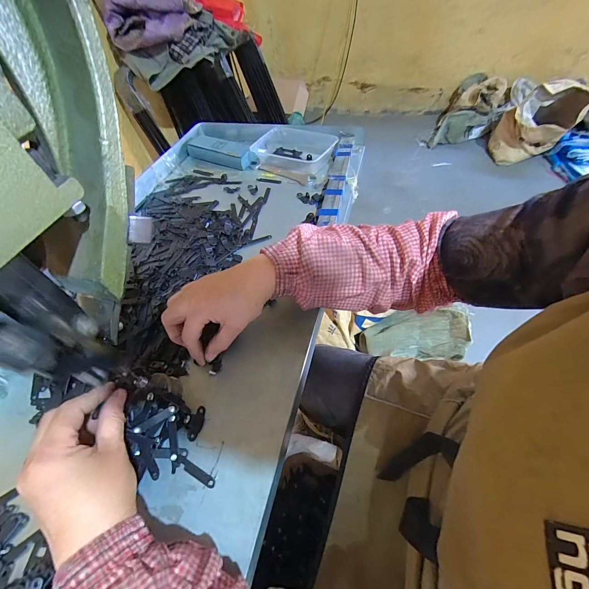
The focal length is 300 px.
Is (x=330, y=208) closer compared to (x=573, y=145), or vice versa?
(x=330, y=208)

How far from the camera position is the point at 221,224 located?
50.2cm

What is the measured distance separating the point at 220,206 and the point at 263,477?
439 millimetres

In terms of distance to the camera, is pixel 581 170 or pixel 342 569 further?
pixel 581 170

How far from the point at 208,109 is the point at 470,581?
5.427 feet

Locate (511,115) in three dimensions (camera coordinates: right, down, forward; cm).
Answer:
(148.5, -122.2, 202.5)

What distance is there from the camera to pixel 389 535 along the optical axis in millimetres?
425

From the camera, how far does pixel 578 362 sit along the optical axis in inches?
6.98

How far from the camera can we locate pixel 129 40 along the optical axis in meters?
1.138

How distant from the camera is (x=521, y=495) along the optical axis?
0.198 m

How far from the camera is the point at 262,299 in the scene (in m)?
0.321

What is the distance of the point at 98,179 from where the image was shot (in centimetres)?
18.9

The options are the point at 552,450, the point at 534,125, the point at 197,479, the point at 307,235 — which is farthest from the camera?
the point at 534,125

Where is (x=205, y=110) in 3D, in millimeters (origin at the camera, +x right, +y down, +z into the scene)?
(-410, -850, 1368)

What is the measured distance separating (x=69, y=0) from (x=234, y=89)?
147.4 centimetres

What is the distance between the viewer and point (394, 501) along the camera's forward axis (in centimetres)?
45.6

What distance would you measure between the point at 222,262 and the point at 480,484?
38.8 centimetres

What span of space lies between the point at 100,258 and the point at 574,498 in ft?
1.089

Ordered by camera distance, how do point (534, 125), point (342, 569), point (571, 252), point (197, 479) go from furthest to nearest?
point (534, 125) > point (342, 569) > point (197, 479) > point (571, 252)

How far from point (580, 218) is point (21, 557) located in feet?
1.761

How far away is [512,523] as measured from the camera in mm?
196

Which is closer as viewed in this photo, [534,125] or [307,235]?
[307,235]

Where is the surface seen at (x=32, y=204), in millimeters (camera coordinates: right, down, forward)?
(-135, -46, 153)
